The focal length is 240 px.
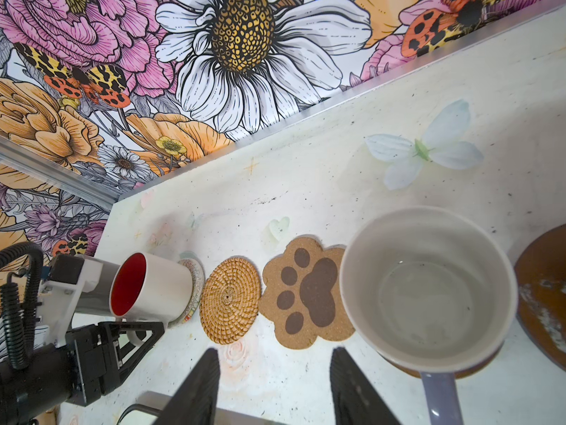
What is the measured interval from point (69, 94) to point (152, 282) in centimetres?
38.5

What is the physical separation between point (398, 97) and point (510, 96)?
0.107m

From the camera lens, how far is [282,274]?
0.292 metres

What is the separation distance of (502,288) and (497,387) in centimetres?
10.1

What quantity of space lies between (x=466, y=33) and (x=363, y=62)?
0.409 ft

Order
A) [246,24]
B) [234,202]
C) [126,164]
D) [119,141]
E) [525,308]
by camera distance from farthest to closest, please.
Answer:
[126,164] > [119,141] > [234,202] > [246,24] > [525,308]

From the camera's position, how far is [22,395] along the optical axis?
189 millimetres

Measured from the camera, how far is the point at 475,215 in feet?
0.732

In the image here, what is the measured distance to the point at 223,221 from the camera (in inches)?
15.70

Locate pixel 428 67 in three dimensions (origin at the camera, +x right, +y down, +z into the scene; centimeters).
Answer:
(18.0, -16.8, 31.5)

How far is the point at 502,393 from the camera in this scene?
169 millimetres

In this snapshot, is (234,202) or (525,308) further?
(234,202)

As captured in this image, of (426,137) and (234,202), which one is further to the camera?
(234,202)

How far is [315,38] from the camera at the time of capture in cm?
33.5

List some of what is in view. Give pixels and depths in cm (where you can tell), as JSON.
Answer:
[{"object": "clear beaded coaster", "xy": [195, 280]}, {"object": "lavender cup", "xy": [426, 287], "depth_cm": 20.6}]

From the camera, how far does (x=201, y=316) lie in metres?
0.331

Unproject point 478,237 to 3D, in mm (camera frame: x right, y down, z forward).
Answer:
(109, 14, 137)

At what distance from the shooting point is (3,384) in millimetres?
185
